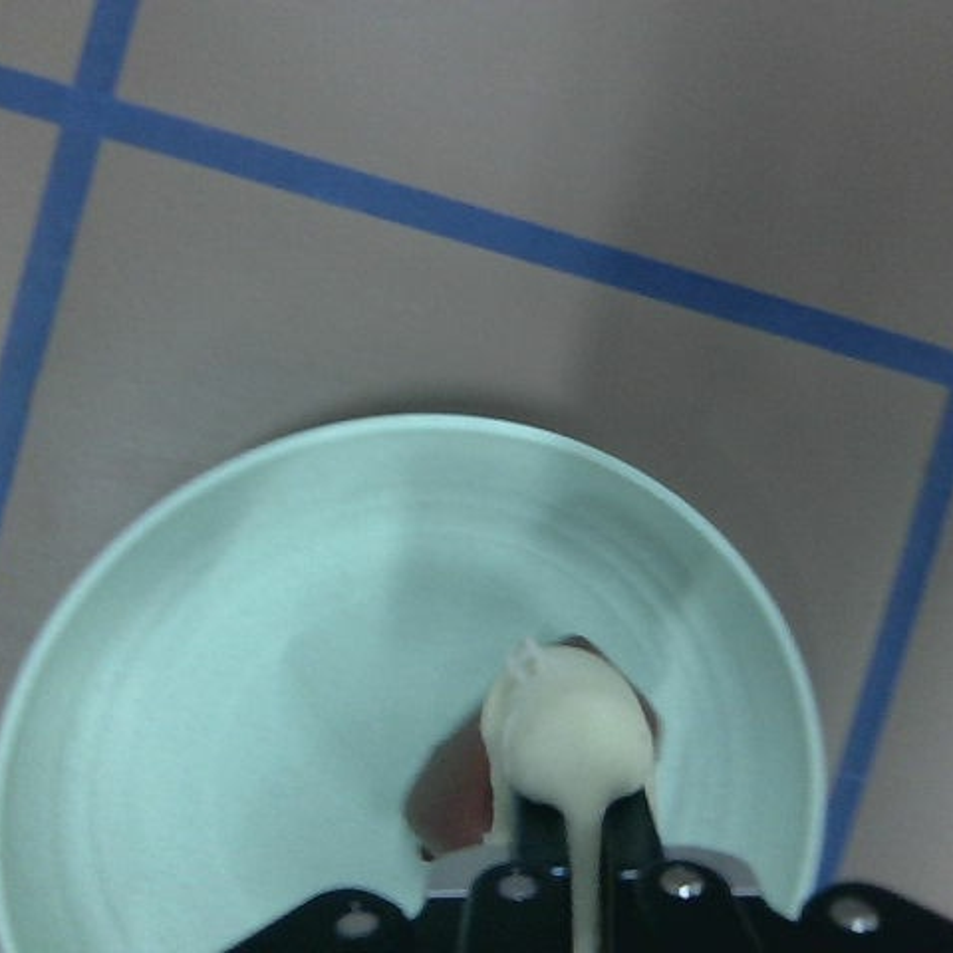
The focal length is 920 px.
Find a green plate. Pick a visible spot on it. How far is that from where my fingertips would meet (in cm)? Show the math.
Where the fingertips would meet: pixel (570, 809), depth: about 16.0 cm
Green plate: pixel (231, 703), depth: about 23.2 cm
Ahead = object depth - fingertip depth = 23.2 - 16.0 = 7.2 cm
Right of the fingertips: about -8.1 cm
Down from the fingertips: about -0.1 cm
Distance = sqrt(ahead^2 + right^2 + down^2) = sqrt(7.2^2 + (-8.1)^2 + (-0.1)^2) = 10.8 cm
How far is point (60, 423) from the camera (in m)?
0.226
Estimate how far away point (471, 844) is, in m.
0.207
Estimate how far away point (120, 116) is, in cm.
22.3
